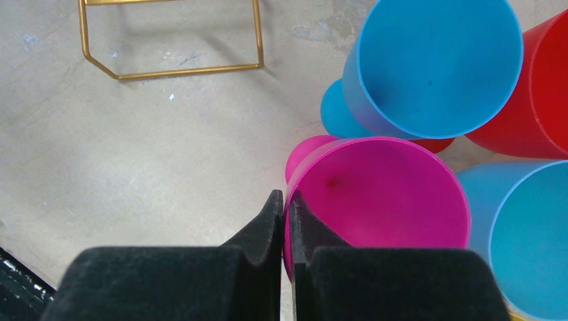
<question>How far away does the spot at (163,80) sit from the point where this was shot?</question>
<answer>29.7 centimetres</answer>
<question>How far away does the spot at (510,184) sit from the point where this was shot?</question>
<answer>14.8 centimetres</answer>
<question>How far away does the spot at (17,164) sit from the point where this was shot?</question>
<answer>29.3 centimetres</answer>
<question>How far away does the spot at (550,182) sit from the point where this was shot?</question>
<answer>18.2 centimetres</answer>
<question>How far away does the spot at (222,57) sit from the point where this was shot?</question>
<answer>29.9 centimetres</answer>
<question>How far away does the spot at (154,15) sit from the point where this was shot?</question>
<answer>29.5 centimetres</answer>
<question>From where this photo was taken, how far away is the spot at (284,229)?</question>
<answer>10.5 centimetres</answer>
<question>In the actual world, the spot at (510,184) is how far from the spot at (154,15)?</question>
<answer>33.5 centimetres</answer>
